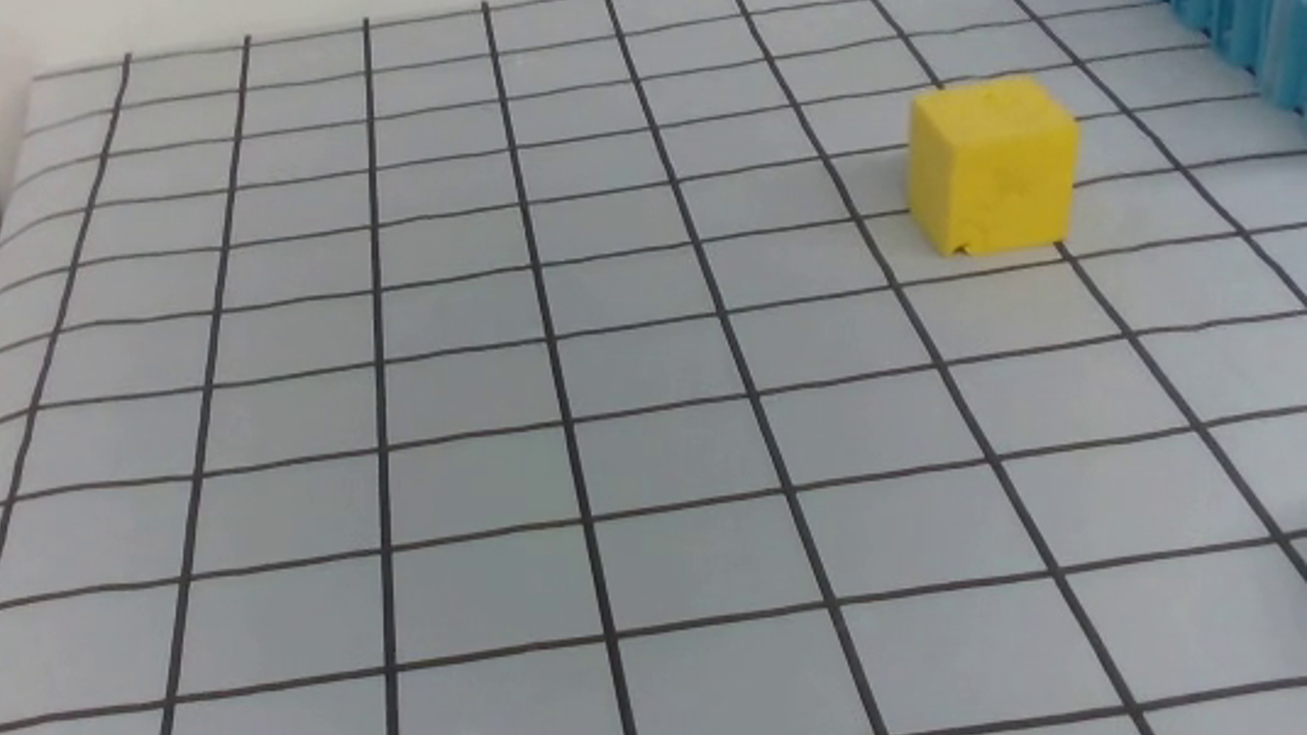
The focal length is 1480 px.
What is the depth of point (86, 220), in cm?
52.6
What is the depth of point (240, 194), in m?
0.529
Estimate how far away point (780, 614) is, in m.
0.337
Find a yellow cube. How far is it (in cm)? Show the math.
Pixel: (995, 147)
Endpoints: (993, 81), (993, 250)
Size in the image = 250 − 81 = 169 px
True size ≈ 5.3 cm
Depth = focal length × true size ÷ size in the image = 1480 × 5.3 ÷ 169 = 46.4 cm
